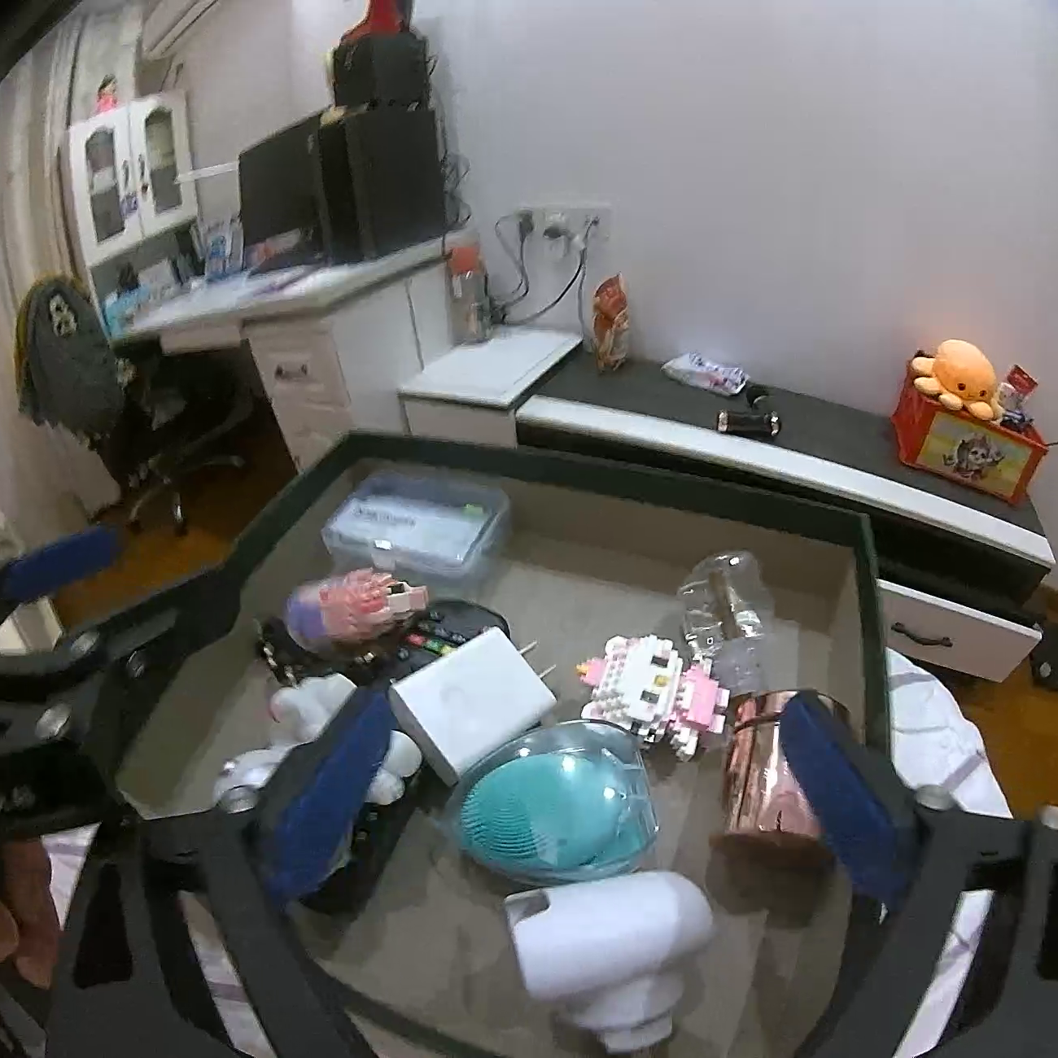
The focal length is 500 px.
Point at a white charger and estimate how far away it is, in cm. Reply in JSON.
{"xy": [470, 701], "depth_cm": 16.7}
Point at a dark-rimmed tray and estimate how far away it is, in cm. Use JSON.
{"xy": [592, 477], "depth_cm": 23.7}
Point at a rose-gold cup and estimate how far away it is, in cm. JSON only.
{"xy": [763, 782], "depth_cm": 14.0}
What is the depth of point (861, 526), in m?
0.201
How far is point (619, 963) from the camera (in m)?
0.096
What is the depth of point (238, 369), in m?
1.720
